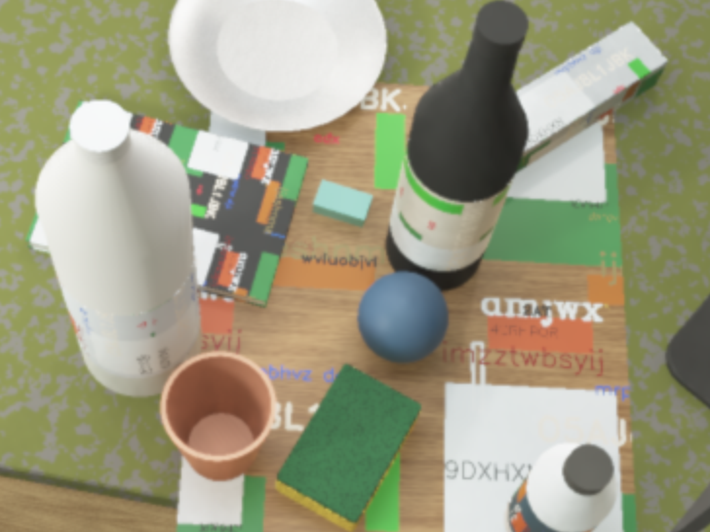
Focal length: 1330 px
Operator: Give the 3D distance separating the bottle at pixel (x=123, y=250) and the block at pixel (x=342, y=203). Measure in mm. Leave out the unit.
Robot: 304
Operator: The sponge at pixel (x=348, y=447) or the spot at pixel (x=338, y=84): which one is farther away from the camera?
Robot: spot at pixel (x=338, y=84)
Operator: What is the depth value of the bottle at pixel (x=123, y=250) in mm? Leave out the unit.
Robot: 750
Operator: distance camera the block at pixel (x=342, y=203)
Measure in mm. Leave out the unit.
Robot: 1027
